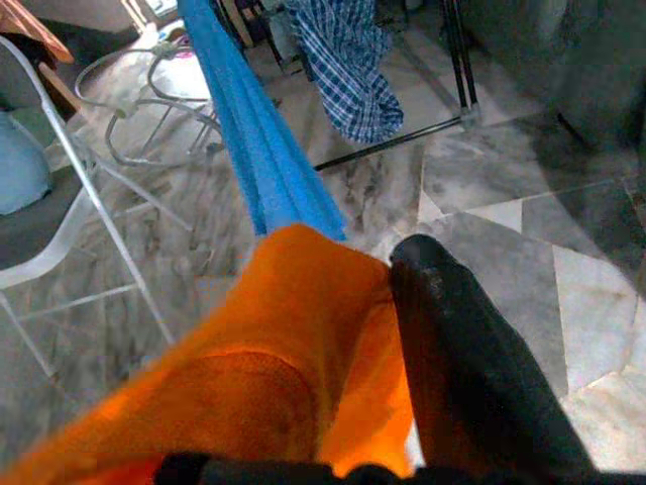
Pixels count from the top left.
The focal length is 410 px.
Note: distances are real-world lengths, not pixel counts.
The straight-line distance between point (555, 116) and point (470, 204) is 35.4 cm.
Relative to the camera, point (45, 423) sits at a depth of 103.8 cm.
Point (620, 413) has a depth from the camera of 69.1 cm.
